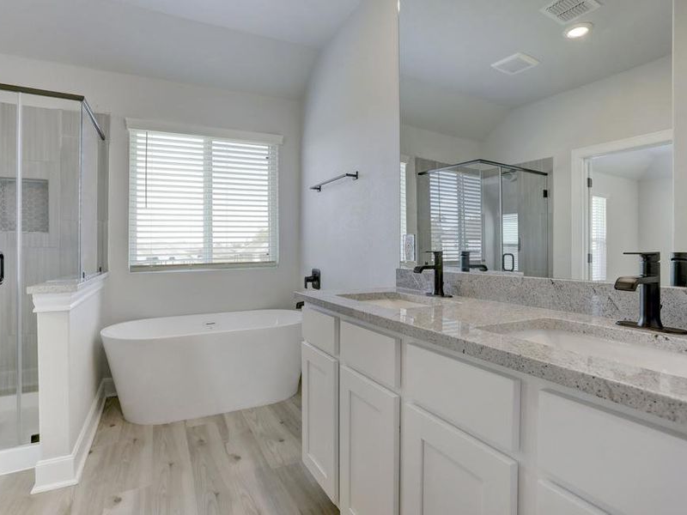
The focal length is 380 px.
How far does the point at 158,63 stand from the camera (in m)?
2.88

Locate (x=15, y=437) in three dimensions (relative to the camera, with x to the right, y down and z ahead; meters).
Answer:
(-1.84, 1.01, 2.09)

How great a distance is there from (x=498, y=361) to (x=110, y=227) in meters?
3.02

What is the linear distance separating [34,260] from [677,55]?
11.0ft

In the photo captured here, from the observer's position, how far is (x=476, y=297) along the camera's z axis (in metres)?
1.58

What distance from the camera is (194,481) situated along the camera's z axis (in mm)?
1802

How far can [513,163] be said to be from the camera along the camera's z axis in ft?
4.90

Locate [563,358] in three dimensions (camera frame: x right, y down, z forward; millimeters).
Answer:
(398, 182, 686)

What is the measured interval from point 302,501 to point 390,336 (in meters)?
1.04

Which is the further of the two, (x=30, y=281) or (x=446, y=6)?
(x=30, y=281)

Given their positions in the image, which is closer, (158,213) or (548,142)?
(548,142)

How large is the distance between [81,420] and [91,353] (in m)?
0.49

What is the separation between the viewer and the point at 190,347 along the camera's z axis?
8.01 ft

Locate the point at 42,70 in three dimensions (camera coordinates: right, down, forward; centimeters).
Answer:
(-213, -132, 264)

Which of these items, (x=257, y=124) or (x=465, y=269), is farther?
(x=257, y=124)

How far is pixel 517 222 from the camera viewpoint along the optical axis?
1.46 metres

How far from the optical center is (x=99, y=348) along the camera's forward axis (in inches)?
105

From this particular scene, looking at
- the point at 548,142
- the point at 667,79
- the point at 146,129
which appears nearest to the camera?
the point at 667,79

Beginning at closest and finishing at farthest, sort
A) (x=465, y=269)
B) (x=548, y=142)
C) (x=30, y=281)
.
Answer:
(x=548, y=142)
(x=465, y=269)
(x=30, y=281)

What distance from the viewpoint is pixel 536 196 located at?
138 cm

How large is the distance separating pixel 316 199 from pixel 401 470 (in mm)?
2371

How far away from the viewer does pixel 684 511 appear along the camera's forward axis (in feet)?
1.65

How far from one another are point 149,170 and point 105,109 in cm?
52
